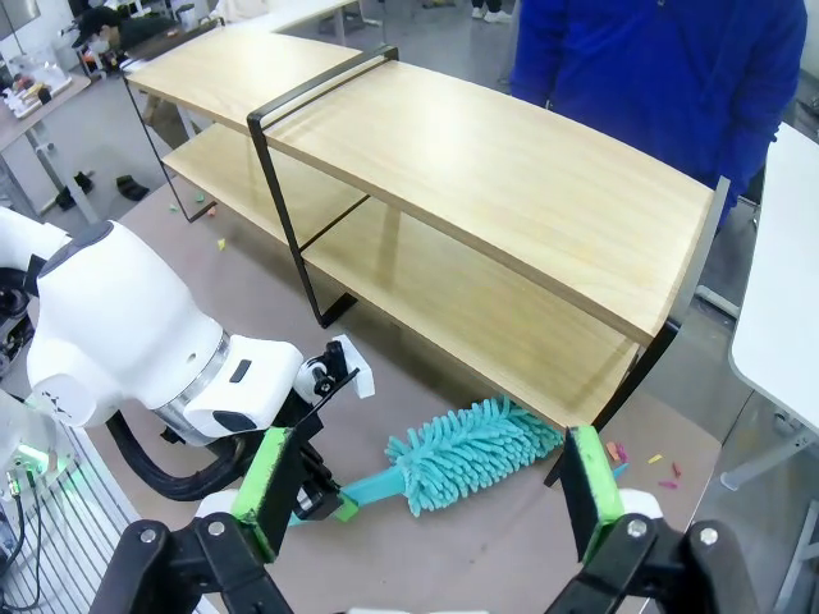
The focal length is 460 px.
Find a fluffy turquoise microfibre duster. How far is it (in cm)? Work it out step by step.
Pixel: (465, 450)
Opposite edges: (433, 420), (467, 495)
Apparent span = √((467 - 433)² + (495 - 420)²) = 82 px
True span ≈ 9.0 cm
Depth = focal length × true span / apparent span = 460 × 9.0 / 82 = 50.5 cm
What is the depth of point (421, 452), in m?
0.462
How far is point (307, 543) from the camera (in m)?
0.514
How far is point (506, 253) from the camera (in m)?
0.309
